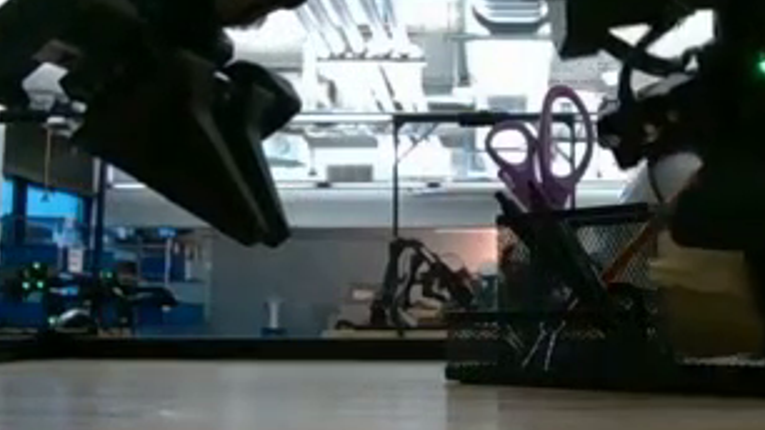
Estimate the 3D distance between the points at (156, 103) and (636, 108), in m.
0.206
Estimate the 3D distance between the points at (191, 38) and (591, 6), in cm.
17.8
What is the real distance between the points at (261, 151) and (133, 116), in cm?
6.1
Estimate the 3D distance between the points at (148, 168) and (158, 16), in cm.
6.4
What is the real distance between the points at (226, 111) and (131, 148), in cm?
5.5
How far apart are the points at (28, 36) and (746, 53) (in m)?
0.278
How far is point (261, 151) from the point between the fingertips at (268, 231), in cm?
4.6
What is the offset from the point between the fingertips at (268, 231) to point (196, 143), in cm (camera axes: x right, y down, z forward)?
-2.5, -3.6, -1.8
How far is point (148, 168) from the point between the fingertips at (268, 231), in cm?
5.4
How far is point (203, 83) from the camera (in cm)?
33.3
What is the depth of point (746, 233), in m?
0.318
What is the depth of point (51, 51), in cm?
28.8
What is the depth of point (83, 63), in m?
0.306
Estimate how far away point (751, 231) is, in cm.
31.7
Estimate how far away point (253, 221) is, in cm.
33.6
